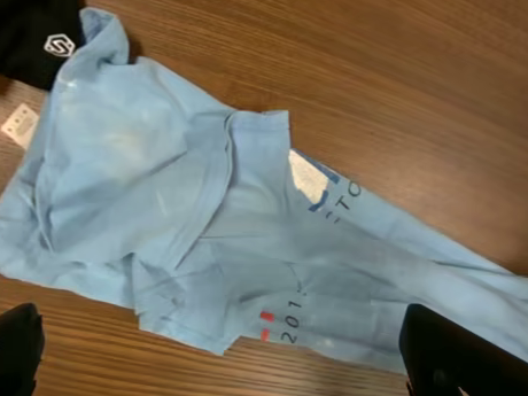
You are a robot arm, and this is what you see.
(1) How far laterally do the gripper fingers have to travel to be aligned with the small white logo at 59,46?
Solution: Left by 115mm.
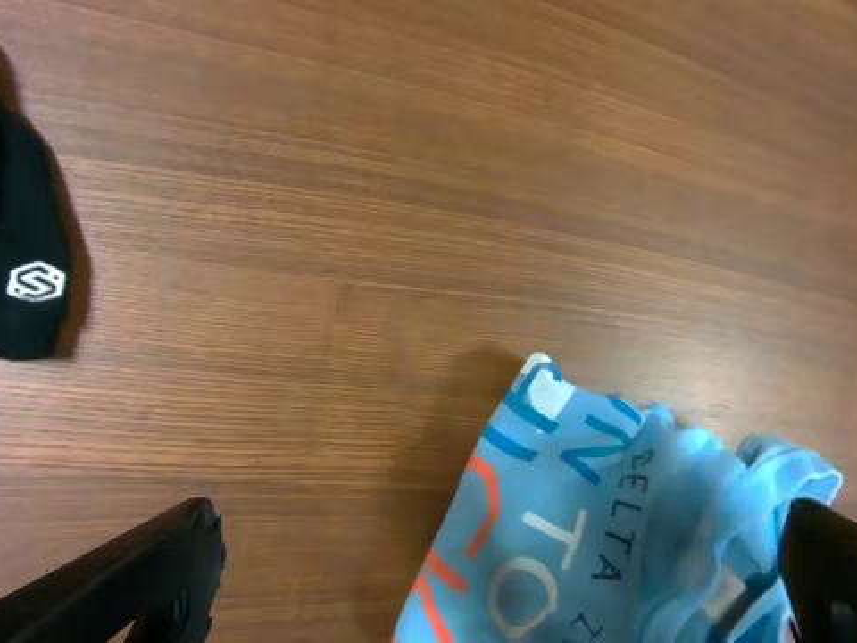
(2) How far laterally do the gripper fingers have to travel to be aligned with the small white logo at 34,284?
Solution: Left by 193mm.
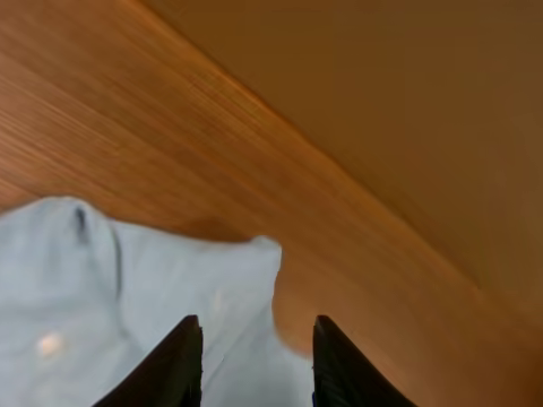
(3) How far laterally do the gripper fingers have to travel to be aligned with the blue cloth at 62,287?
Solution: Left by 131mm.
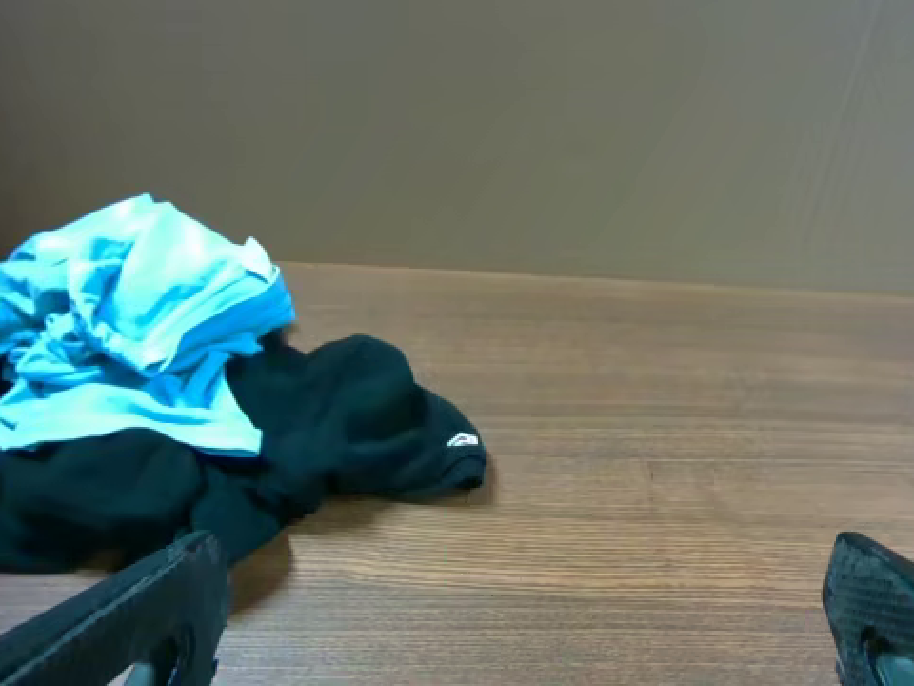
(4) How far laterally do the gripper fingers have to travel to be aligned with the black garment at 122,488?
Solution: Left by 183mm.
